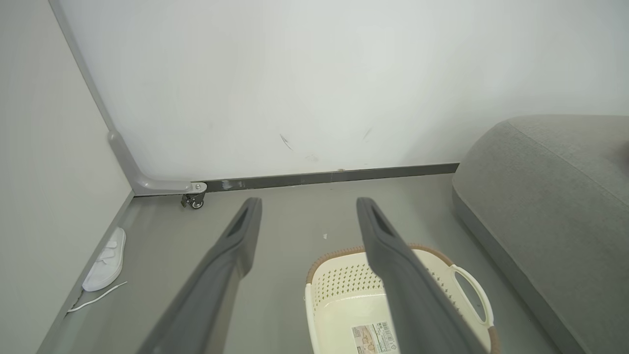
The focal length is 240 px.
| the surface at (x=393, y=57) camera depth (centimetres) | 63.5 |
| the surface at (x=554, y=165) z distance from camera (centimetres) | 44.4 |
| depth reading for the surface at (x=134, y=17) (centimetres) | 49.6 |
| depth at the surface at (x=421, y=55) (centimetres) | 64.1 |
